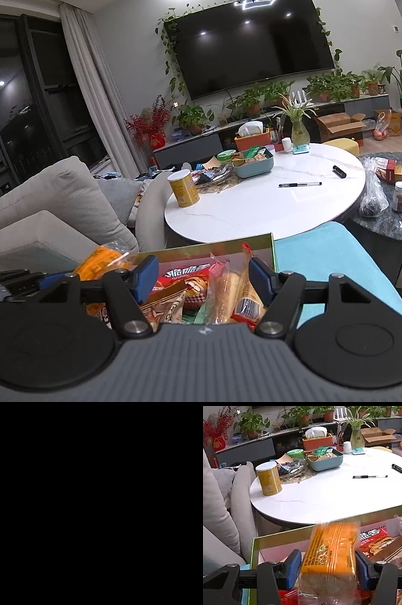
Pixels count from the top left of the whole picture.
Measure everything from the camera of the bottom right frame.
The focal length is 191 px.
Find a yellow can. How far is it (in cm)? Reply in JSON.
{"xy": [268, 479], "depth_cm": 69.1}
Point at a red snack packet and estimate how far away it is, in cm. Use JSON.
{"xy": [374, 540], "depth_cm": 24.6}
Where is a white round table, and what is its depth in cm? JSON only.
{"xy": [338, 502], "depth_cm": 61.8}
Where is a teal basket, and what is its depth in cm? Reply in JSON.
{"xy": [324, 461], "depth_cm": 82.9}
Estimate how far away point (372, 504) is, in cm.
58.9
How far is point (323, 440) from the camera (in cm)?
102.1
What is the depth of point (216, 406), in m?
1.689
